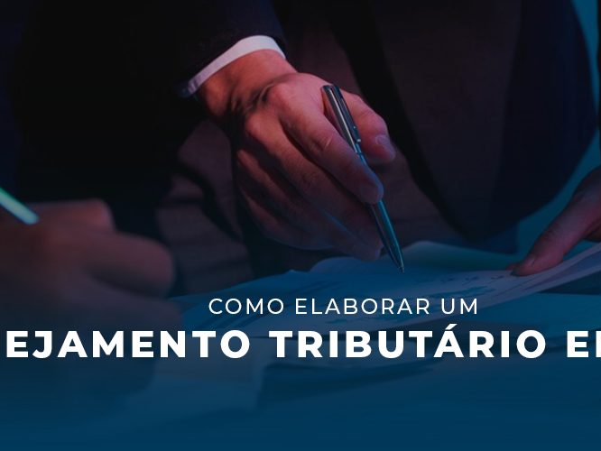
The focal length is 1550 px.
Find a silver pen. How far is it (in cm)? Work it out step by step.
Position in the image: (356, 146)
Edge pixels: (330, 84), (402, 271)
Size in pixels = √((402 − 330)² + (271 − 84)²) = 200 px
Physical size ≈ 13.6 cm
Distance = focal length × physical size / size in pixels = 1550 × 13.6 / 200 = 105.4 cm
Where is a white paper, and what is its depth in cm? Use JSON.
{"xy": [459, 282], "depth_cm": 104.8}
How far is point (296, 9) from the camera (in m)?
1.413
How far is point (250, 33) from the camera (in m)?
1.192
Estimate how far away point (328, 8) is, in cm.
140.0
